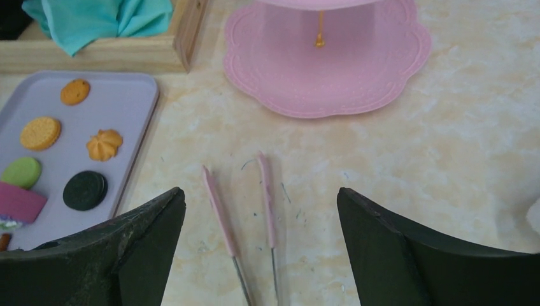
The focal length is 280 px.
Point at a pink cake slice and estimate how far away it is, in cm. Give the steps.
Position in the image: (21, 202)
Edge pixels: (14, 220), (24, 189)
Span in the image = √((24 − 14)² + (220 − 189)²) = 33 px
Actual span ≈ 3.3 cm
Depth = focal length × actual span / span in the image = 280 × 3.3 / 33 = 28.0 cm
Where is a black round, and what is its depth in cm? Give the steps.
Position in the image: (85, 189)
Edge pixels: (63, 190), (106, 190)
Span in the image = 106 − 63 = 43 px
Actual span ≈ 4.9 cm
Depth = focal length × actual span / span in the image = 280 × 4.9 / 43 = 31.9 cm
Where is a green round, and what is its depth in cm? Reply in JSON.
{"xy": [21, 173], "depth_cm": 33.0}
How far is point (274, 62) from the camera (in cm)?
36.6
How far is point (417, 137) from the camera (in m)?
0.301
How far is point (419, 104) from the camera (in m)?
0.318
